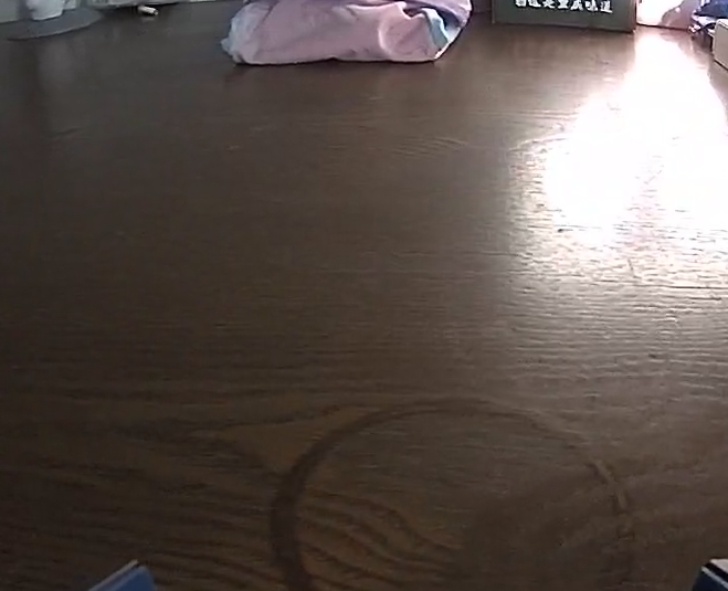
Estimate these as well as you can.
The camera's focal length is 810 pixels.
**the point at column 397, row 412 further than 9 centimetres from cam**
Yes.

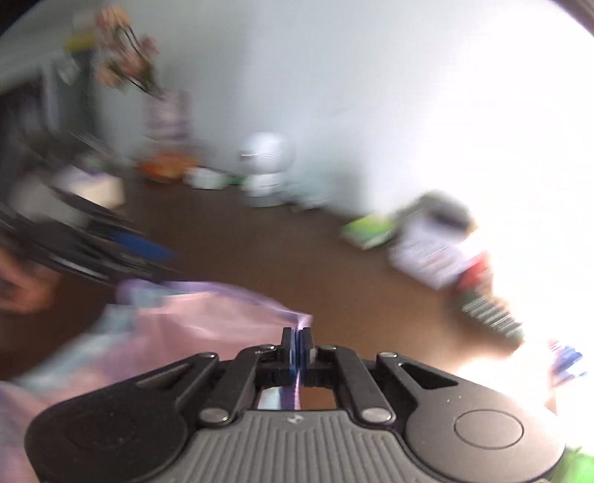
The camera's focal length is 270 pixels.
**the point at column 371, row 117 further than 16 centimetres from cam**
Yes.

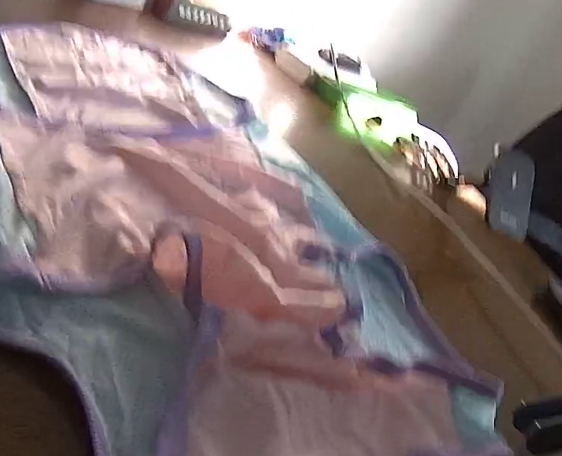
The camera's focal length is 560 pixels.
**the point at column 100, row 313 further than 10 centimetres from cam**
Yes.

